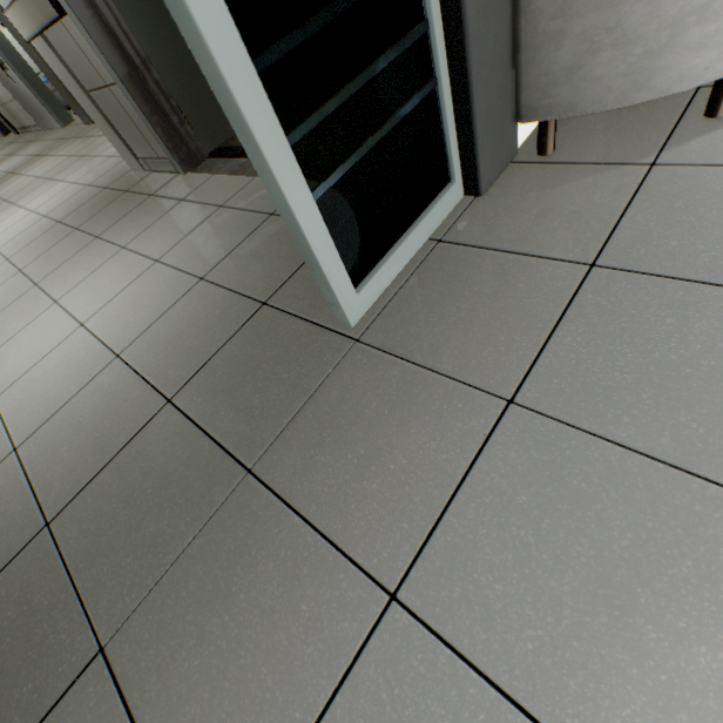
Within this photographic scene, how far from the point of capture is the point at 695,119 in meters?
1.31

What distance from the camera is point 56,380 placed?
165 cm

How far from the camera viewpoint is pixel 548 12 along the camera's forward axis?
1.11 meters

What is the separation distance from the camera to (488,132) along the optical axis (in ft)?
4.33

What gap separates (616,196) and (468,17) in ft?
2.25

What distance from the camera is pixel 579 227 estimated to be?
1.18 meters

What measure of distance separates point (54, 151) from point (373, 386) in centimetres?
752

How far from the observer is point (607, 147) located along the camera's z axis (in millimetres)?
1373

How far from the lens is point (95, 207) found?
3.14m

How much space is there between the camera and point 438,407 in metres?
0.96

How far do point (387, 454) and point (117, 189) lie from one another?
361 cm

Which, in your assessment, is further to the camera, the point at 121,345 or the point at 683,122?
the point at 121,345

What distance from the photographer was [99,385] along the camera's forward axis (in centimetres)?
152

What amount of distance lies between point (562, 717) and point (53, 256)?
3590 mm

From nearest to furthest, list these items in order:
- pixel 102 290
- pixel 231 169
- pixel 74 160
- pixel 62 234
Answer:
pixel 102 290
pixel 231 169
pixel 62 234
pixel 74 160

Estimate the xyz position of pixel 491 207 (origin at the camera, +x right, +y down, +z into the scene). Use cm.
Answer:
(47, -56, 138)

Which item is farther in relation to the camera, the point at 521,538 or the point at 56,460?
the point at 56,460

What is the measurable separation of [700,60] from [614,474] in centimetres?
123

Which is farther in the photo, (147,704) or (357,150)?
(357,150)

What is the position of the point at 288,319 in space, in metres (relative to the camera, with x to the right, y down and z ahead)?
(-0.27, -0.15, 1.37)

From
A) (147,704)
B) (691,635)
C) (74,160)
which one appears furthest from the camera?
(74,160)

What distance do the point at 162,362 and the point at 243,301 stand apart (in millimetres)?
397

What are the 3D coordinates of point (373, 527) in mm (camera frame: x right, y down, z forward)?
(27, 368, 827)
